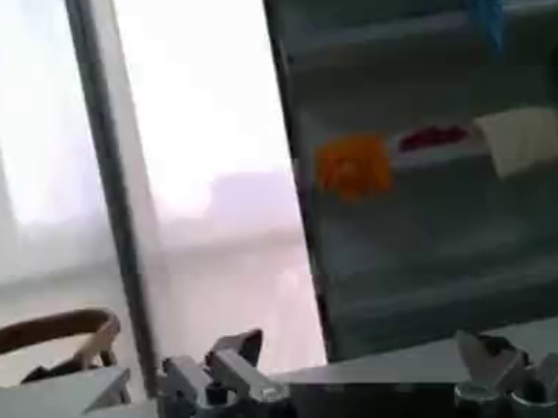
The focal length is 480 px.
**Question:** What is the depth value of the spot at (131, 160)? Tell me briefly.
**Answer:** 1.85 meters from the camera.

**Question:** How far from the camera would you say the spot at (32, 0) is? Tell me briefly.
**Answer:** 1.86 meters, roughly.

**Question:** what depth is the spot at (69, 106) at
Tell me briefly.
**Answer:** 1.87 meters from the camera.

